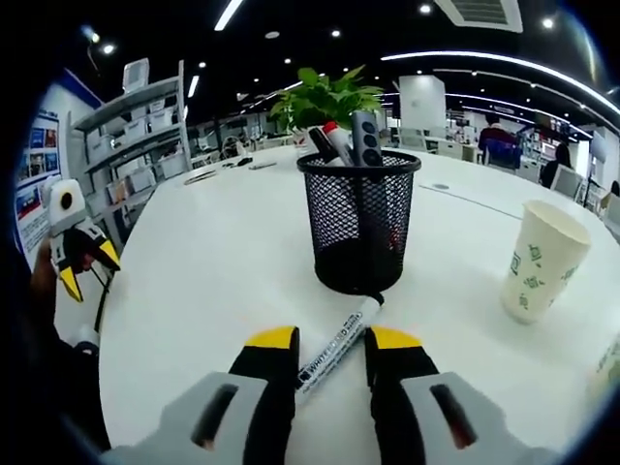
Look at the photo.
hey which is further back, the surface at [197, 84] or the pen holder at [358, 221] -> My answer is the surface at [197, 84].
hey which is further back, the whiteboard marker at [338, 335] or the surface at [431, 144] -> My answer is the surface at [431, 144].
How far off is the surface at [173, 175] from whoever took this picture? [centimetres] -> It's roughly 174.9 centimetres from the lens.
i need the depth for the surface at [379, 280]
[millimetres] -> Somewhere near 151 millimetres.
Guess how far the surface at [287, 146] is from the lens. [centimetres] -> The camera is 144.6 centimetres from the surface at [287, 146].
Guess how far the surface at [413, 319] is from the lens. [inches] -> Close to 5.1 inches.
